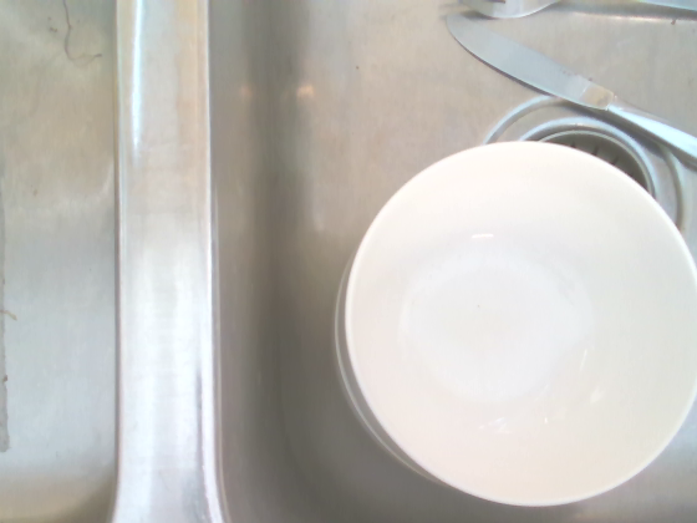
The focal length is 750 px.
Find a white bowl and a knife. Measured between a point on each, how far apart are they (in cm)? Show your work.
White bowl: at (520, 320), depth ≈ 35.0 cm
Knife: at (573, 86), depth ≈ 41.7 cm
Offset across the image ≈ 13.5 cm
Depth offset = 41.7 − 35.0 = 6.7 cm
Straight-line distance = √(offset across the image² + depth offset²) = √(13.5² + 6.7²) = 15.1 cm
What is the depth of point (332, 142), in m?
0.416
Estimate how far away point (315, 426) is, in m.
0.406
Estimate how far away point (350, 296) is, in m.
0.314
